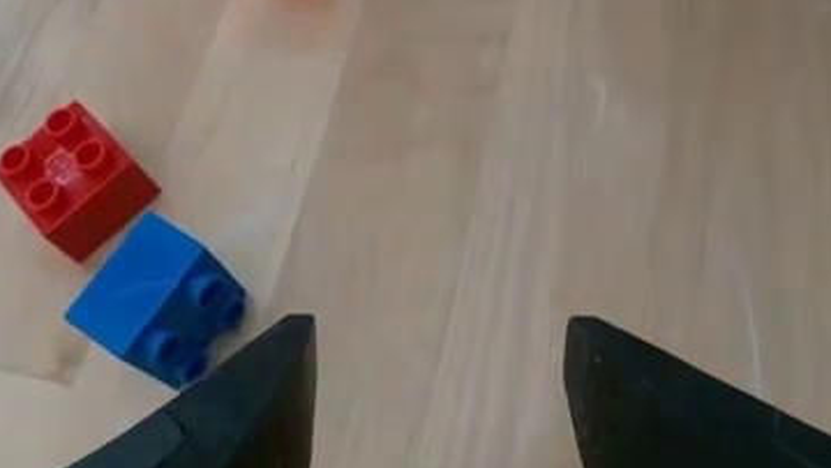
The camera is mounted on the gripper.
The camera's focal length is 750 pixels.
I want to add a text label beside the red block at pixel [79, 187] on its side facing the gripper. Should it go to the left or right of the red block at pixel [79, 187]? Answer: right
Gripper shoves the small blue block at pixel [162, 300] sideways, camera view: which way does it go, right or left? Answer: left
A graduated filter darkens the photo progressively toward its bottom edge. Which of the red block at pixel [79, 187] or the small blue block at pixel [162, 300] gets darkened more? Answer: the small blue block
